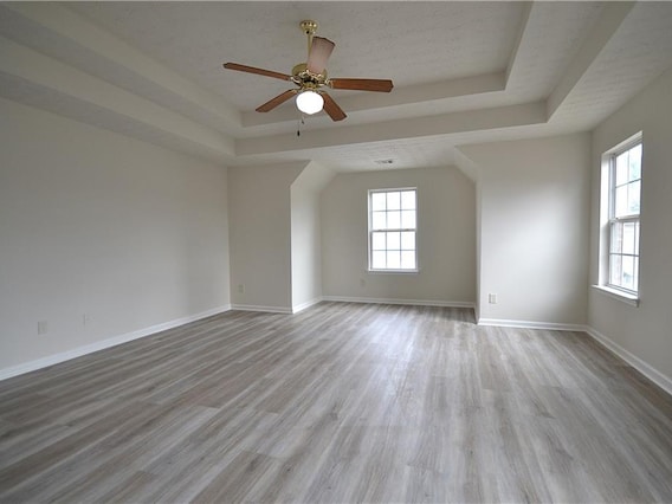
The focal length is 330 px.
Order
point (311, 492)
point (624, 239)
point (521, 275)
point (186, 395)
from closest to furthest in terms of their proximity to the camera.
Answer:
1. point (311, 492)
2. point (186, 395)
3. point (624, 239)
4. point (521, 275)

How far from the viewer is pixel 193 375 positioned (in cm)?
292

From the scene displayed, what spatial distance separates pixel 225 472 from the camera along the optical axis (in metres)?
1.69

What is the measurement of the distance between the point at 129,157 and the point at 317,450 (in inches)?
154

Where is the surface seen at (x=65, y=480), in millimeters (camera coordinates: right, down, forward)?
(-1354, 1148, 1658)

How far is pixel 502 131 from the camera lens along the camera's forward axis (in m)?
3.86

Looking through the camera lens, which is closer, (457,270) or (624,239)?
(624,239)

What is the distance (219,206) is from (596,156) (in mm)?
5278

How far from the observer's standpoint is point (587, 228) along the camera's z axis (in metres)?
3.97

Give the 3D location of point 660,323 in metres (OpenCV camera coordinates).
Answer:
(2.59, 0.57, 2.56)

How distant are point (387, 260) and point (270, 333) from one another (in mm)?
2870

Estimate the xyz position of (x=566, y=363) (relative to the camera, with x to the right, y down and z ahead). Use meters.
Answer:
(2.17, 1.05, 3.05)

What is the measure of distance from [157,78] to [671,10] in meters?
3.80

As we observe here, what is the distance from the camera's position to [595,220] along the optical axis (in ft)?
12.4

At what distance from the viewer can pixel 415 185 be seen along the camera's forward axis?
5.95 m

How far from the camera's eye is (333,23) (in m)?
2.48

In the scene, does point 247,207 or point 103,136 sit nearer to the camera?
point 103,136

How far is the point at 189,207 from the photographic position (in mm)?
4885

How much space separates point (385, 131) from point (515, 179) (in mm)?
1804

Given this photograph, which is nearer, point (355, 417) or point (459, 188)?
point (355, 417)

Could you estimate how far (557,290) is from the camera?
4141mm

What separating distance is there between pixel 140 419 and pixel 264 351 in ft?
4.68

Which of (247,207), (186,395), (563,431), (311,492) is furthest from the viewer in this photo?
(247,207)
